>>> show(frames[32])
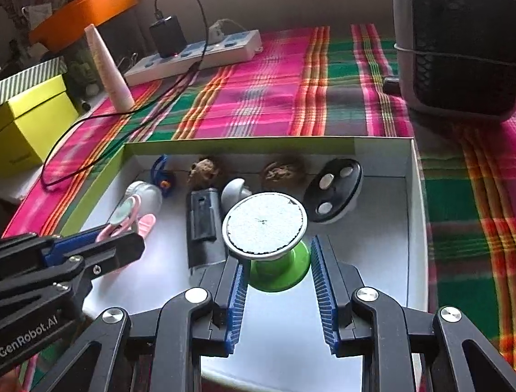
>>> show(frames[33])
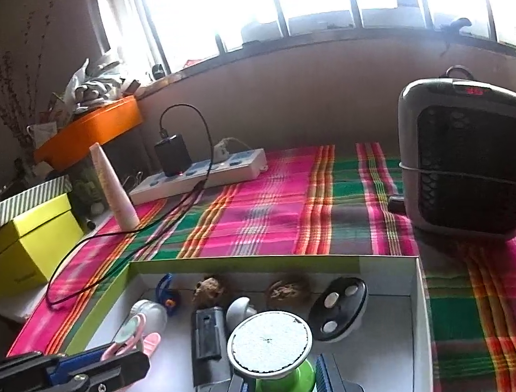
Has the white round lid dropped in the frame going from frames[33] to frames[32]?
no

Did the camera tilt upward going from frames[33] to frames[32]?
no

